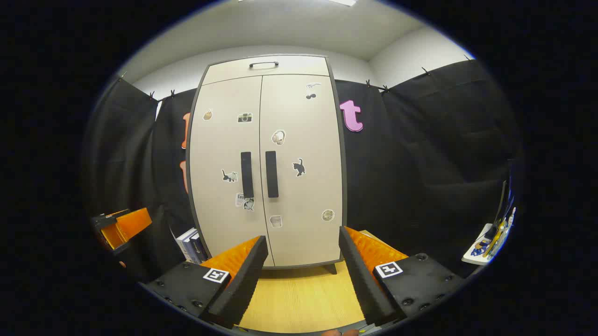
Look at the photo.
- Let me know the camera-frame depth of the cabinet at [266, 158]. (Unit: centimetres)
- 42.3 centimetres
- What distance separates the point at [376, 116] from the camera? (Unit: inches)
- 41.1 inches
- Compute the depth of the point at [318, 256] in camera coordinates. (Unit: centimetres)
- 49.6 centimetres
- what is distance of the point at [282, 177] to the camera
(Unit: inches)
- 18.2 inches
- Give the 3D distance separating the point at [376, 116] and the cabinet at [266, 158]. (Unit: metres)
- 1.071 metres
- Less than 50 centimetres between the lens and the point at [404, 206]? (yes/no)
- no
